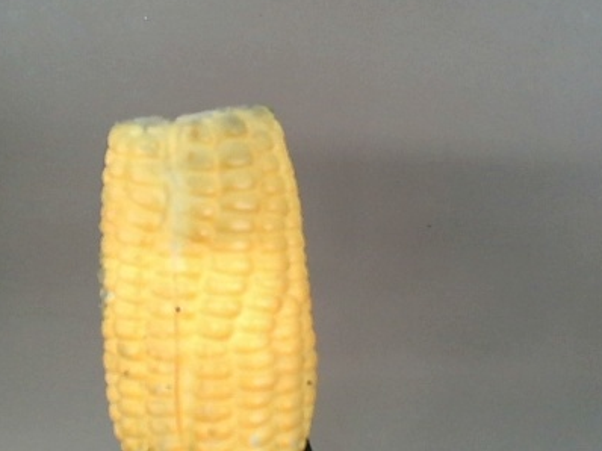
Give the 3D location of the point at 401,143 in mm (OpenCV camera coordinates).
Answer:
(81, -67, 485)

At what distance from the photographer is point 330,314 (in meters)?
0.526

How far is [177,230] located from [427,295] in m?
0.449

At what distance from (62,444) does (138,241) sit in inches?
20.28

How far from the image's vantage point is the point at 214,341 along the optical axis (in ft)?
0.361

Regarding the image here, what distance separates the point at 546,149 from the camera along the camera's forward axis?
50.0 cm

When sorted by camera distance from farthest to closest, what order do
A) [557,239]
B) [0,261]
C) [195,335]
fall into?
[557,239] > [0,261] > [195,335]

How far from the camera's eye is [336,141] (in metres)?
0.479

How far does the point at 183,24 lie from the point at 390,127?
181 mm

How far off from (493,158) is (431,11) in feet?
0.428

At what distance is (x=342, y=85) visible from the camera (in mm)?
466

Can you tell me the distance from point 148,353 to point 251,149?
44mm

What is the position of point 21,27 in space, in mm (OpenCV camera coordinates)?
(-210, -148, 428)

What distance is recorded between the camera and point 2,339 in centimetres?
50.1

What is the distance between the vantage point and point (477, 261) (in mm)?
525

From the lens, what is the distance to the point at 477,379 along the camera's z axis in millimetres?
563

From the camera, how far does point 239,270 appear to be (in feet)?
0.358

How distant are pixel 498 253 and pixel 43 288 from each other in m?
0.398

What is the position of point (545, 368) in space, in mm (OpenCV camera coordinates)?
(232, 136, 567)

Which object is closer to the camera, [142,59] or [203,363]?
[203,363]

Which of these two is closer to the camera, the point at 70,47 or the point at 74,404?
the point at 70,47

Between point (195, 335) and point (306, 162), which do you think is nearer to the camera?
point (195, 335)

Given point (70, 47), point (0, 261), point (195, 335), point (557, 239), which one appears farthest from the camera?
point (557, 239)
